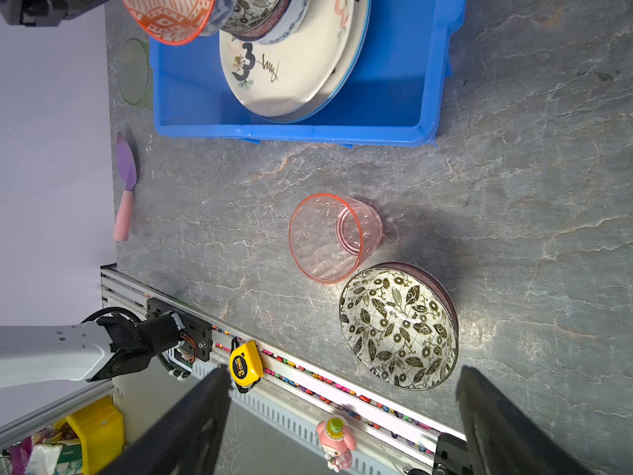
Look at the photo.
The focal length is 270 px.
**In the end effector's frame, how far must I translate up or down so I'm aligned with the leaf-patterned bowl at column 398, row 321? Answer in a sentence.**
For the arm to point straight at the leaf-patterned bowl at column 398, row 321, its up/down shift in gripper coordinates is 133 mm down.

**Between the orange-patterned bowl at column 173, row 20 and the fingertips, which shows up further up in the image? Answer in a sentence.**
In the image, the orange-patterned bowl at column 173, row 20 appears further up.

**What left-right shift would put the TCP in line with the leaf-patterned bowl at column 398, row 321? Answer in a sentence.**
The arm's lateral step to align the jaws with the leaf-patterned bowl at column 398, row 321 is 65 mm right.

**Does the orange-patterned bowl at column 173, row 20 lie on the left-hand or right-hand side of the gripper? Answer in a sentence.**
With respect to the fingers, the orange-patterned bowl at column 173, row 20 is located on the left.

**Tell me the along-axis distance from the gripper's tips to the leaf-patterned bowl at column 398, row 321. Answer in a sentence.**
Along the tool axis, the leaf-patterned bowl at column 398, row 321 sits beyond the tool tip by 164 mm.

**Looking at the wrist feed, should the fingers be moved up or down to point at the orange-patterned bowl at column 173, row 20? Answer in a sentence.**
To point straight at the orange-patterned bowl at column 173, row 20, the robot's hand shifts in its camera picture up.

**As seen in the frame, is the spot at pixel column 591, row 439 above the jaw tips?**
No.

